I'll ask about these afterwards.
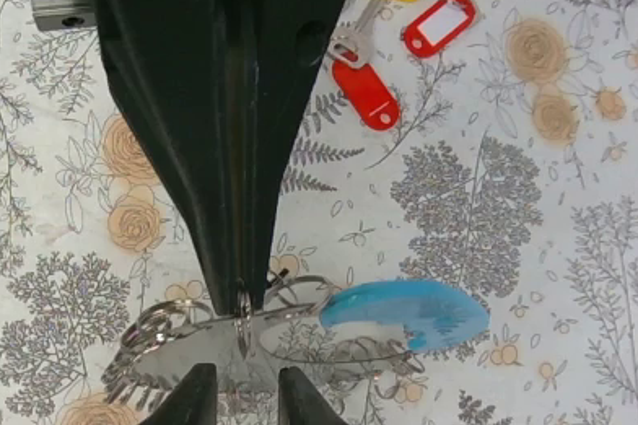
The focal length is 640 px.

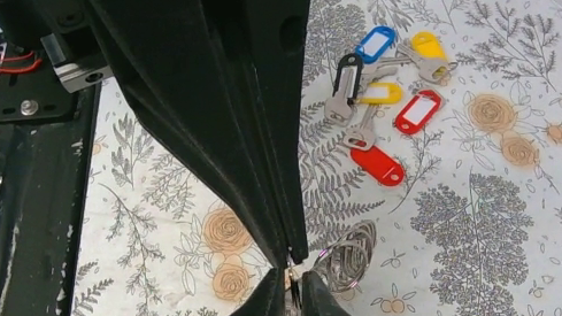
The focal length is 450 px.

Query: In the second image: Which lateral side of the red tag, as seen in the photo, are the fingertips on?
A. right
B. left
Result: B.
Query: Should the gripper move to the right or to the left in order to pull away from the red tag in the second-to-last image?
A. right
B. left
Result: B.
